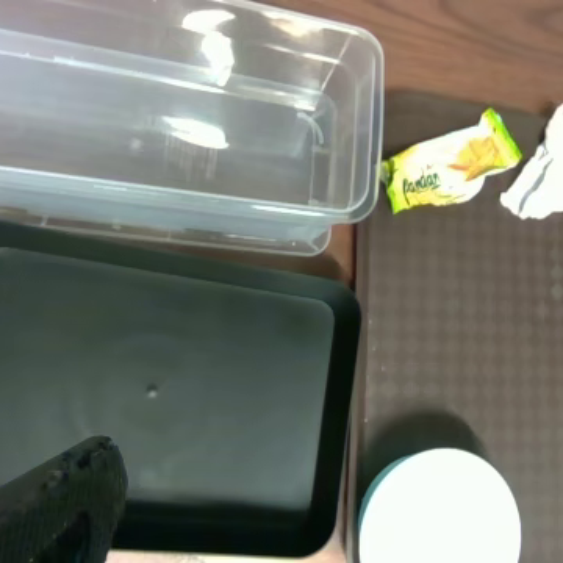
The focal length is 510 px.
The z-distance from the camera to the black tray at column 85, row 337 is three hundred forty-eight millimetres.
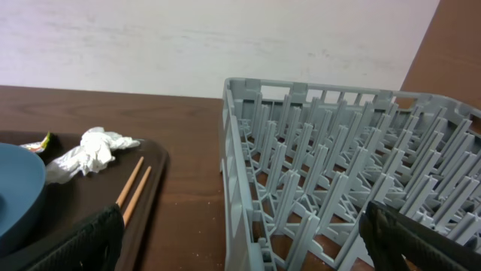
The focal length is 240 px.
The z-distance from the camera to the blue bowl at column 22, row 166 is two hundred eighty-seven millimetres.
